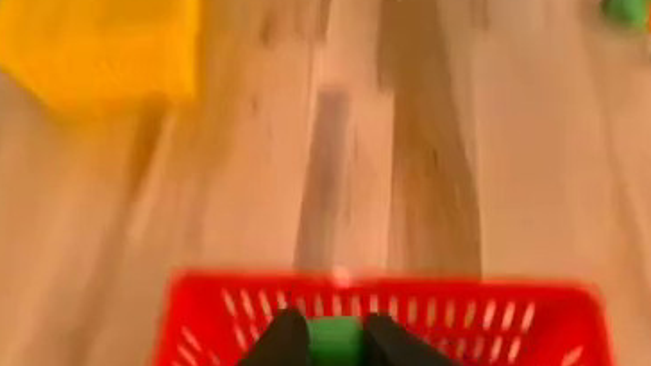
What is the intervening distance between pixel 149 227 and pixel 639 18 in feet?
0.996

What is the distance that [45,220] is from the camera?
29.6 centimetres

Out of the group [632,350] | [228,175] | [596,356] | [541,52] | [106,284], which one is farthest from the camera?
[541,52]

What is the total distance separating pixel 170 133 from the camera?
330 mm

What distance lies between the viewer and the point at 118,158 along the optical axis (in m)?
0.320

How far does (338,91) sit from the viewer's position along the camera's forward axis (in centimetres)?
34.1

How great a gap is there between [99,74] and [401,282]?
210 mm

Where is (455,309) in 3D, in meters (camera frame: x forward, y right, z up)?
(0.211, 0.047, -0.047)

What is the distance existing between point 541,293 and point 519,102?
0.154 m

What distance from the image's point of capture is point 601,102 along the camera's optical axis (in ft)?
1.067

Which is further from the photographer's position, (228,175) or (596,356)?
(228,175)

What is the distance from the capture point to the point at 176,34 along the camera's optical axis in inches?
11.94

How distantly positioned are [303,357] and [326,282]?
124mm

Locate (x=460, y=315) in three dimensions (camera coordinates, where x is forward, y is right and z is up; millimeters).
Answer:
(213, 49, -49)

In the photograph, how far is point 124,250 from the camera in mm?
283

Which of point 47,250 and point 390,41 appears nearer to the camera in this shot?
point 47,250

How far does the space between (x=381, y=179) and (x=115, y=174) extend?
5.71 inches

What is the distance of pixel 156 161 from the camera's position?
31.7cm

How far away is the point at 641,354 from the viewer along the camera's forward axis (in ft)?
0.792

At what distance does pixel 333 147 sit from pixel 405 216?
5.8 cm

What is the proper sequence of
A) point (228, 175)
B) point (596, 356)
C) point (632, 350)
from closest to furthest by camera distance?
1. point (596, 356)
2. point (632, 350)
3. point (228, 175)

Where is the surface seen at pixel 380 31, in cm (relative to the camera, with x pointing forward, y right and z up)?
(37.1, 3.3, 9.3)

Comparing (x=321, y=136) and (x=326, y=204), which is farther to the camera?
(x=321, y=136)
